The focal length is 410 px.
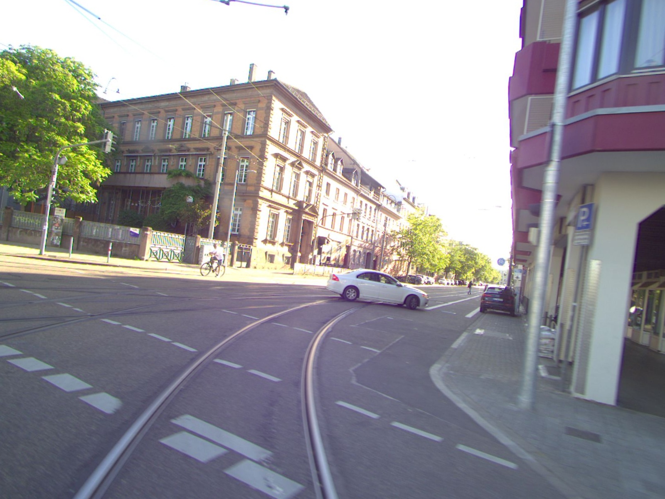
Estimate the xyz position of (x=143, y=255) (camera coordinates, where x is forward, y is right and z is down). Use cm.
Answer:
(2434, -1130, 32)

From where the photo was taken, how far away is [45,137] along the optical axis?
22.7m

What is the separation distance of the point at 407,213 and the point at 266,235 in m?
37.8

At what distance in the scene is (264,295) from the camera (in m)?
15.1

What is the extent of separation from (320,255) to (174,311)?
36975 mm

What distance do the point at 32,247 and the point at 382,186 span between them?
164ft

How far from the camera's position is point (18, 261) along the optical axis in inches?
562

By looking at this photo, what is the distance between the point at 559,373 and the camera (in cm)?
793

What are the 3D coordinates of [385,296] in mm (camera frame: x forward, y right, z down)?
(18468, 2365, 2052)

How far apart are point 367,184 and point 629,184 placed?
55290 millimetres

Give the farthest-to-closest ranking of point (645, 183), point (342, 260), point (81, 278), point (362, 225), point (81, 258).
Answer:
point (362, 225)
point (342, 260)
point (81, 258)
point (81, 278)
point (645, 183)

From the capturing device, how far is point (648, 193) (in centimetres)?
616

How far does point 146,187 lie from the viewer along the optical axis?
127 ft

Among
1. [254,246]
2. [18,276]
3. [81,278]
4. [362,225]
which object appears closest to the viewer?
[18,276]

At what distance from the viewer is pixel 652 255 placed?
1192 centimetres

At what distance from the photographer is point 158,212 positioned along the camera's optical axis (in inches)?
1347

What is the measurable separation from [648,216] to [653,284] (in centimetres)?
1265

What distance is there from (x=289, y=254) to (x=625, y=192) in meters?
35.0

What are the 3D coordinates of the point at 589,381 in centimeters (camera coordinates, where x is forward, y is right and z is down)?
(630, 394, 195)

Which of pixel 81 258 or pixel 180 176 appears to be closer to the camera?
pixel 81 258

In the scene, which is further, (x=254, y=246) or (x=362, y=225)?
(x=362, y=225)

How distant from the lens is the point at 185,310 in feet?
30.4

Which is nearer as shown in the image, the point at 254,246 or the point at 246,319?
the point at 246,319
